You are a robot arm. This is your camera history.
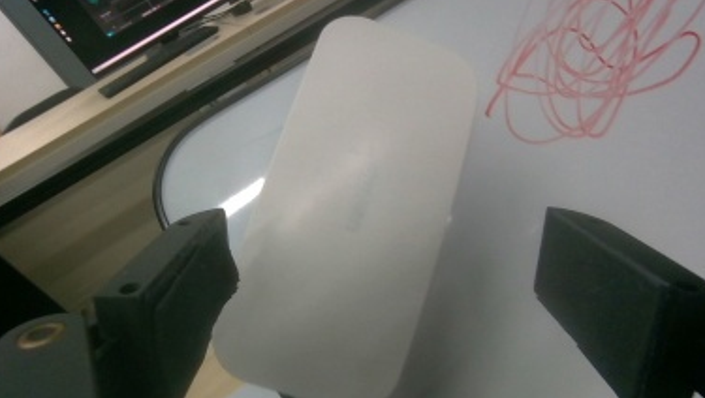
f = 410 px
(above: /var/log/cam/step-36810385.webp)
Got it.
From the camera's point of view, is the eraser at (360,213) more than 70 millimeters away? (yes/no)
yes

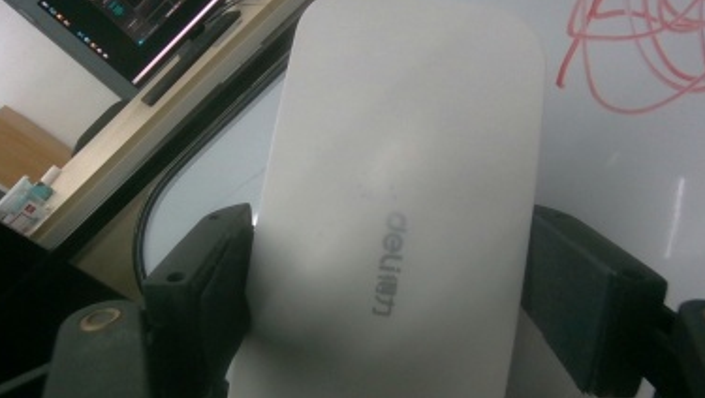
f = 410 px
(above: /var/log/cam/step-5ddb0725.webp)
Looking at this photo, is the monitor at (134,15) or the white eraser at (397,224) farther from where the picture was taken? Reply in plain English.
Comparing the monitor at (134,15) with the white eraser at (397,224), the object at greater depth is the monitor.

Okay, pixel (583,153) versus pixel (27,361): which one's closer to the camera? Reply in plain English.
Comparing how far pixel (583,153) and pixel (27,361) are from the camera, the nearer is pixel (583,153).

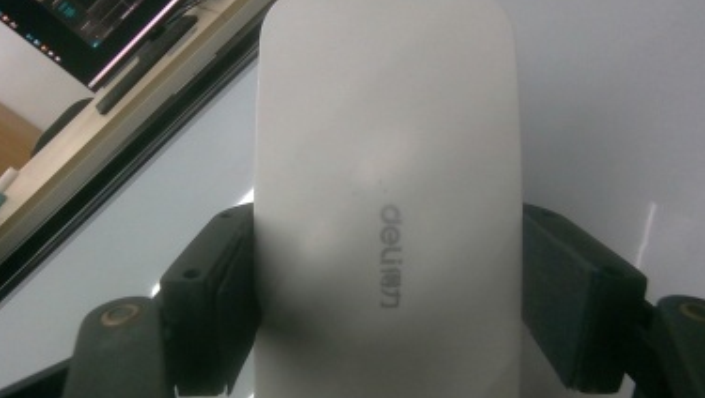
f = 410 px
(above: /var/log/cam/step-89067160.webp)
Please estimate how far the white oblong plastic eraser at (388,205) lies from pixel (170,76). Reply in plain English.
The segment joining the white oblong plastic eraser at (388,205) and pixel (170,76) has a length of 1209 millimeters.

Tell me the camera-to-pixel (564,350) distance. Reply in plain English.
The camera is separated from pixel (564,350) by 76 millimeters.

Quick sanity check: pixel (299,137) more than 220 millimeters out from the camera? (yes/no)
no

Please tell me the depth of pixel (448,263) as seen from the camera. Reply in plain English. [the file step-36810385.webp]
Pixel (448,263) lies at roughly 163 millimeters from the camera.

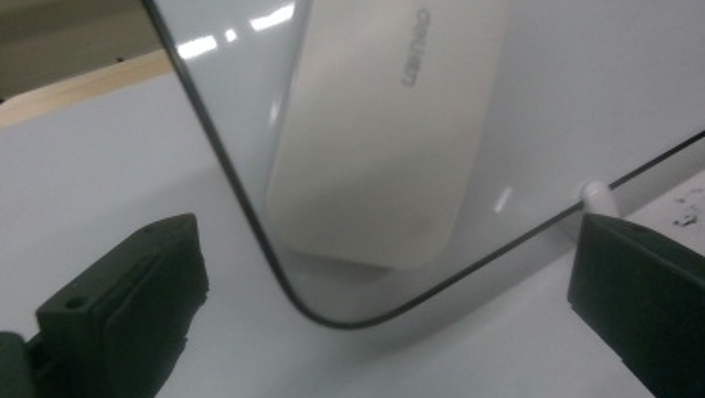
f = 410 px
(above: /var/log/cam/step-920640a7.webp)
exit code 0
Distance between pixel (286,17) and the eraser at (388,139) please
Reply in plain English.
The actual distance between pixel (286,17) and the eraser at (388,139) is close to 52 millimeters.

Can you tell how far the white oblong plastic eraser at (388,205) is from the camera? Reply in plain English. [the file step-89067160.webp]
From the lens, the white oblong plastic eraser at (388,205) is about 91 millimeters away.

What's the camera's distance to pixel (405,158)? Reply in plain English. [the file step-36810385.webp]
Pixel (405,158) appears at a camera distance of 154 millimeters.

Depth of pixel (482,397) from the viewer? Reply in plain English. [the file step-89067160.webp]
The estimated depth of pixel (482,397) from the camera is 90 millimeters.

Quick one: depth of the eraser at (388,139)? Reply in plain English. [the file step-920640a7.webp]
The eraser at (388,139) has a depth from the camera of 144 millimeters.

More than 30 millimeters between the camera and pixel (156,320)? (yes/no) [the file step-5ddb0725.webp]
yes

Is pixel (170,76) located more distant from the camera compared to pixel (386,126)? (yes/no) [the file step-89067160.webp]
yes

